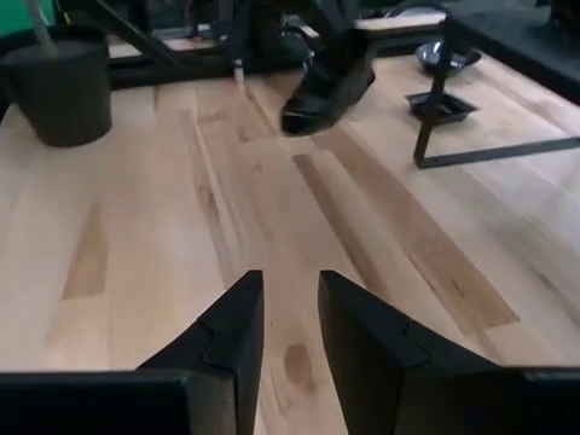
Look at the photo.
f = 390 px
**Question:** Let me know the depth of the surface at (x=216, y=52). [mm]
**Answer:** The surface at (x=216, y=52) sits about 574 mm away.

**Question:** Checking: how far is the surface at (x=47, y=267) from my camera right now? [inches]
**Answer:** The camera is 11 in from the surface at (x=47, y=267).

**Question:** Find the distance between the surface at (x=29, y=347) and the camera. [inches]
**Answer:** The depth is 9 in.

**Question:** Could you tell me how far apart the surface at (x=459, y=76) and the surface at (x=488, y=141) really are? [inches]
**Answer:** Around 7 in.

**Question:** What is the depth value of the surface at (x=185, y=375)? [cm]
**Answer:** Roughly 3 cm.

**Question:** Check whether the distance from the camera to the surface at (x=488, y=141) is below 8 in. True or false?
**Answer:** False.

